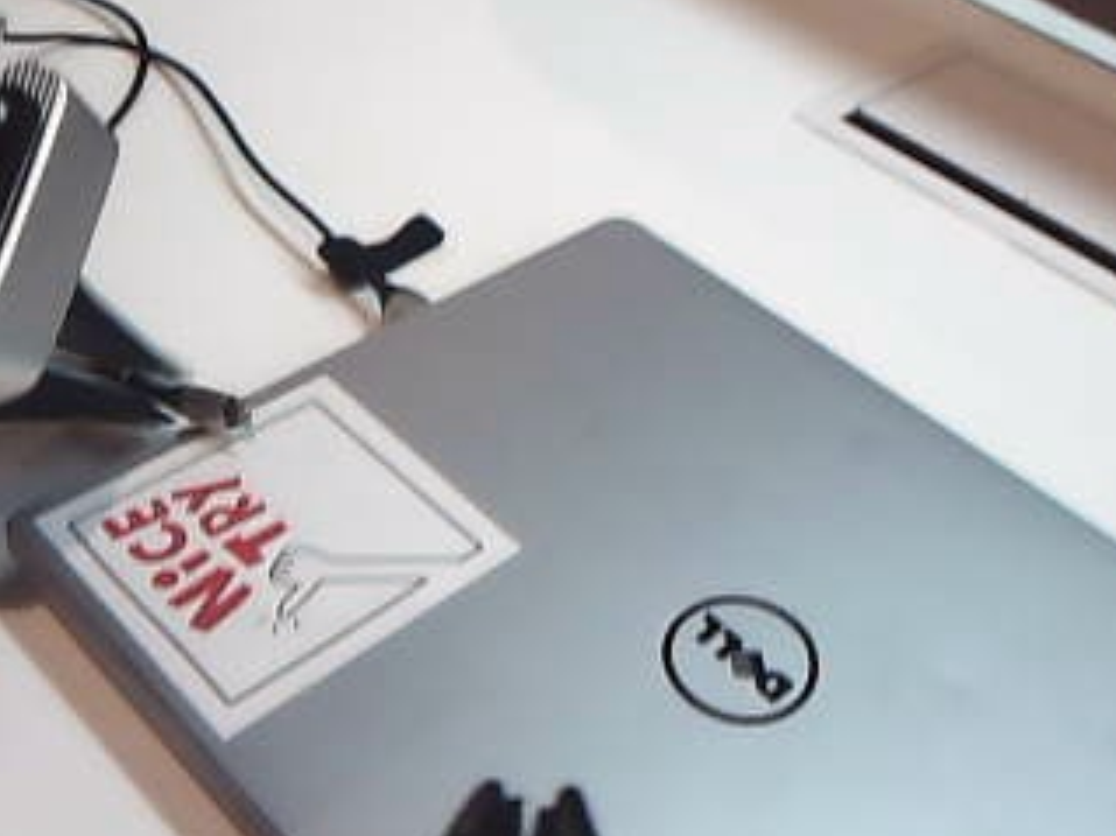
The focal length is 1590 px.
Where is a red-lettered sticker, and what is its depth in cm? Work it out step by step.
Position in the image: (257, 557)
Opposite edges: (131, 634), (415, 454)
Apparent span = √((415 − 131)² + (634 − 454)²) = 336 px
Real span ≈ 9.0 cm
Distance = focal length × real span ÷ apparent span = 1590 × 9.0 ÷ 336 = 42.6 cm
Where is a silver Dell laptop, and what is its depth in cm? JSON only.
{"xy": [956, 799], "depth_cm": 38.2}
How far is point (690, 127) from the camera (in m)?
0.654
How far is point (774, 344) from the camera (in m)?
0.513
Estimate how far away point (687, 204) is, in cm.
60.8
